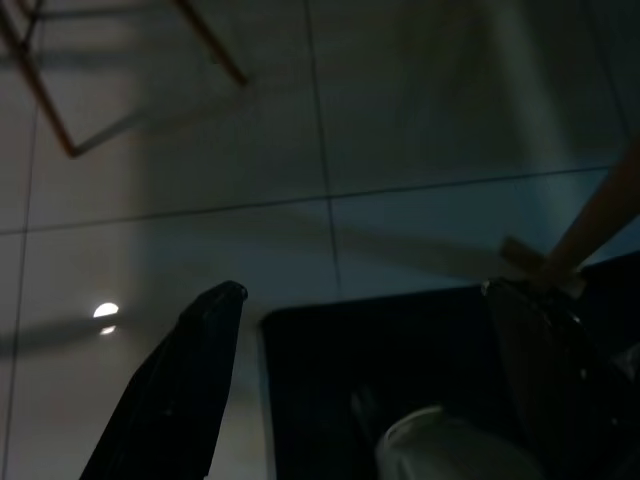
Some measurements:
**Question:** Depth estimate for pixel (577, 47), please.
**Answer:** 34.6 inches.

**Question:** What depth does the camera see pixel (342, 14) at?
**Answer:** 34.7 inches.

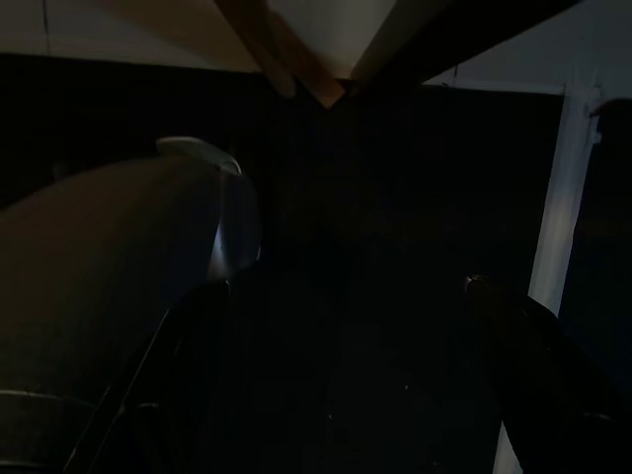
**Question:** Depth estimate for pixel (279, 36), please.
**Answer:** 22.5 inches.

**Question:** What depth does the camera see pixel (337, 454) at?
**Answer:** 29.2 inches.

